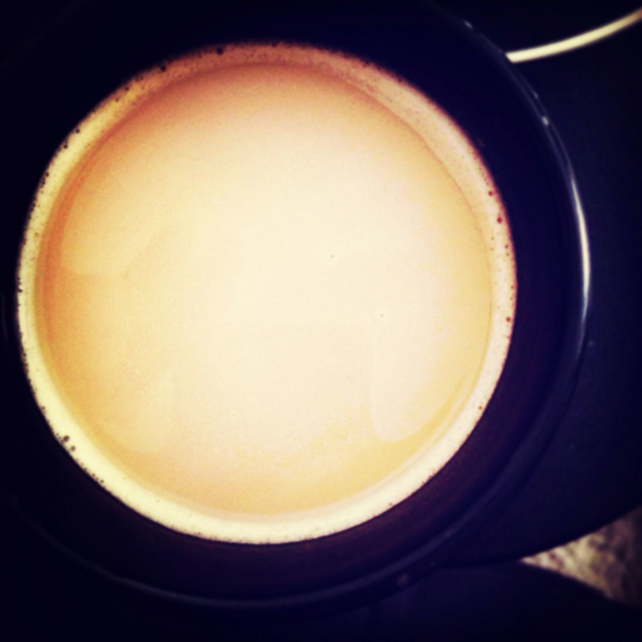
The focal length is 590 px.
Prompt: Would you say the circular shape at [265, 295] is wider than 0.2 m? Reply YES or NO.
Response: NO

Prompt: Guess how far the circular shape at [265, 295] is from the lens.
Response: 0.086 m

